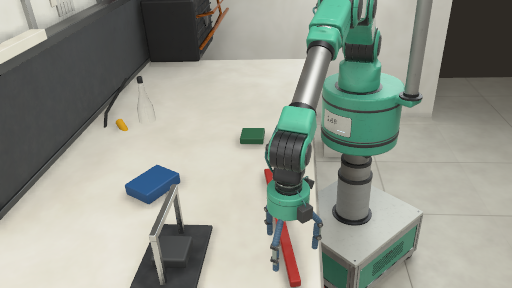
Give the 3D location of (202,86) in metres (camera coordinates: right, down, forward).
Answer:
(-0.304, -0.327, 2.383)

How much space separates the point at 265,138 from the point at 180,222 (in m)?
0.670

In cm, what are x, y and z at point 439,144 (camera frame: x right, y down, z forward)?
(144.5, 0.4, 330.0)

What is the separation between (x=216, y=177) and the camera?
1.576 metres

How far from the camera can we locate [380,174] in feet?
9.771

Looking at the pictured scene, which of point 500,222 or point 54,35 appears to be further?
point 500,222

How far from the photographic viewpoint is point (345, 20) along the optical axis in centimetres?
107.1

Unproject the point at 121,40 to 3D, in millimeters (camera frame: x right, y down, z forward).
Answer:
(-768, -591, 2392)

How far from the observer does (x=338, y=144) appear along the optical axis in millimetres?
1791

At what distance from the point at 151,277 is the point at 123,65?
159.3cm

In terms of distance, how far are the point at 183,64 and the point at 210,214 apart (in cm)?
157.6

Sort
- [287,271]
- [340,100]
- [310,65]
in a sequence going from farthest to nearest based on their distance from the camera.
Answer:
[340,100] → [287,271] → [310,65]

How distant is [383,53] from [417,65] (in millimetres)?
2002

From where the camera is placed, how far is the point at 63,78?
1804mm

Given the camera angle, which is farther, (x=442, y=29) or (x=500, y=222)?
(x=442, y=29)

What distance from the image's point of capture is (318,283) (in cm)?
111.7

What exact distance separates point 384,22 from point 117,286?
2946 mm

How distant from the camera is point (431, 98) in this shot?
3.627m

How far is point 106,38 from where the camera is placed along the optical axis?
2205 millimetres

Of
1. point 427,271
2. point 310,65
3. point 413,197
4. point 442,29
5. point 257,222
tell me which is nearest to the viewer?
point 310,65

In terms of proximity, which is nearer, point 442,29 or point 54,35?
point 54,35

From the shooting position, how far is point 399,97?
1.663 m

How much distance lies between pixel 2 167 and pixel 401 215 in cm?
175.1
